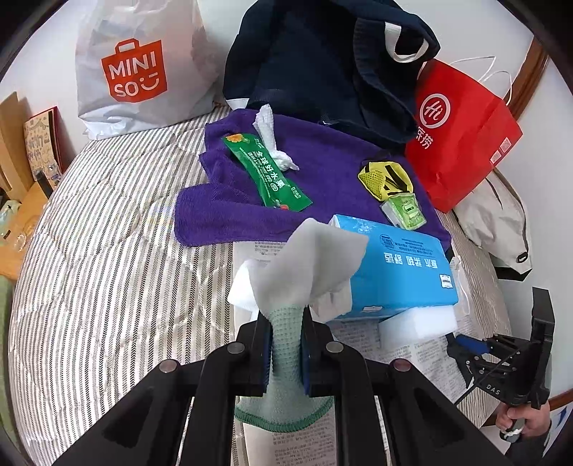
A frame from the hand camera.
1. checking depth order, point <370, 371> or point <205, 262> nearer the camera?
Point <370, 371> and point <205, 262> differ in depth, and the closer of them is point <370, 371>.
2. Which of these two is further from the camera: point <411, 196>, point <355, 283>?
Given point <411, 196> and point <355, 283>, the farther one from the lens is point <411, 196>.
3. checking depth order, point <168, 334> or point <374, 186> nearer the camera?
Between point <168, 334> and point <374, 186>, the lens is nearest to point <168, 334>.
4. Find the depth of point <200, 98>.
In camera coordinates, point <200, 98> has a depth of 0.281 m.
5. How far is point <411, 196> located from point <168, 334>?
The actual distance between point <411, 196> and point <168, 334> is close to 0.362 m.
